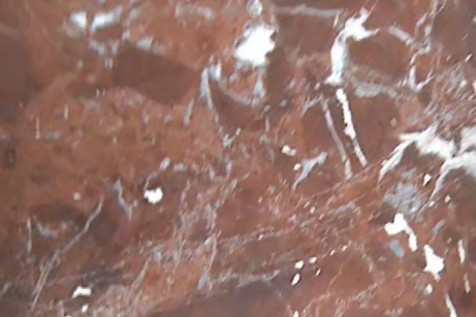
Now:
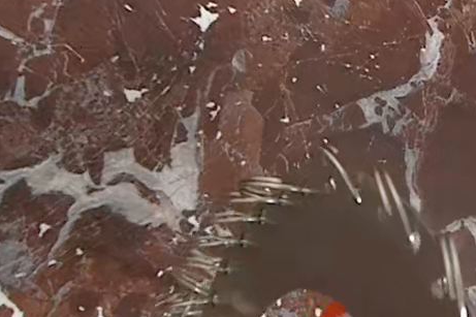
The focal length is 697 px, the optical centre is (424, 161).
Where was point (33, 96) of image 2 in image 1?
[419, 82]
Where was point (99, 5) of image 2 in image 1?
[458, 17]
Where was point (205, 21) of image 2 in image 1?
out of view
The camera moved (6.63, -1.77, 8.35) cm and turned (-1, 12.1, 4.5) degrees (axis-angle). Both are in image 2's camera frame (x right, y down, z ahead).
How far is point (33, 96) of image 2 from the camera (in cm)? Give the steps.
Same point in image 1: (419, 82)
Lens distortion: small
With the camera's turn undone = (419, 82) rotated by (1, -12.1, -4.5) degrees = (262, 74)
Shift in x = 262 - 33 = 229 px
Pixels from centre = 262 - 424 = -162 px
Depth = (focal length * move right - pixels from centre * move ahead) / shift = (697 * 6.63 - (-162) * 8.35) / 229 = (4621.11 - (-1352.7)) / 229 = 5973.81 / 229 = 26.1 cm
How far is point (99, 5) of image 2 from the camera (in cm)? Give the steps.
Same point in image 1: (458, 17)
Lens distortion: small, but non-square pixels can throw off triangulation
Estimated depth ~ 28.4 cm
